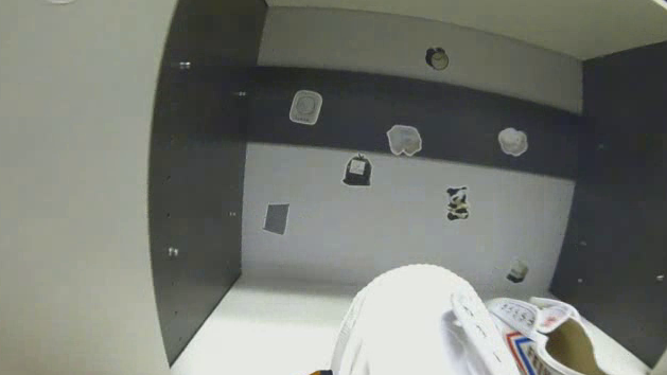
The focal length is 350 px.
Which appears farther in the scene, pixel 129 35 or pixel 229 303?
pixel 229 303

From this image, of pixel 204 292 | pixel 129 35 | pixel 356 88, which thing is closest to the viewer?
pixel 129 35

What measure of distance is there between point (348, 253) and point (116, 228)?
35.6 centimetres

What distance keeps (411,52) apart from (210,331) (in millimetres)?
448

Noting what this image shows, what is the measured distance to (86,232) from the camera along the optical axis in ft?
0.40

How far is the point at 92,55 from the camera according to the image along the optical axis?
11.0 centimetres

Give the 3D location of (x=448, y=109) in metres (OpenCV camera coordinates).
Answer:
(0.152, -0.121, 0.426)

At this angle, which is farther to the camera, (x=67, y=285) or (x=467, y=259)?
(x=467, y=259)

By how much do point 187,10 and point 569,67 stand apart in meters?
0.52

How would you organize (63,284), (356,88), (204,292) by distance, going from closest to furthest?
(63,284) < (204,292) < (356,88)

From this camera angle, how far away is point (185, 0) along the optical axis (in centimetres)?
19.0

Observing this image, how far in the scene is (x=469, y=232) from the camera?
1.510 feet

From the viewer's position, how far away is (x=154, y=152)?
199mm

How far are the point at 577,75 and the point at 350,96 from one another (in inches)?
14.51

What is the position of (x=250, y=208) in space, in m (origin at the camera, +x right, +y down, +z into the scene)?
(-0.114, 0.031, 0.455)

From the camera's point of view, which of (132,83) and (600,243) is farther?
(600,243)

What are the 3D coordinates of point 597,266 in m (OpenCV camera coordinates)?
(0.368, 0.114, 0.355)

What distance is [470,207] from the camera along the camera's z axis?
452mm

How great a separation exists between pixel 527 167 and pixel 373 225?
0.25 metres

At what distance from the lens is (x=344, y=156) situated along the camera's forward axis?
44.0 cm

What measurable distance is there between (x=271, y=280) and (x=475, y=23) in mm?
503

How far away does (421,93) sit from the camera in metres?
0.42

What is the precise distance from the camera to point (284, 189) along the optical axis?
0.45m
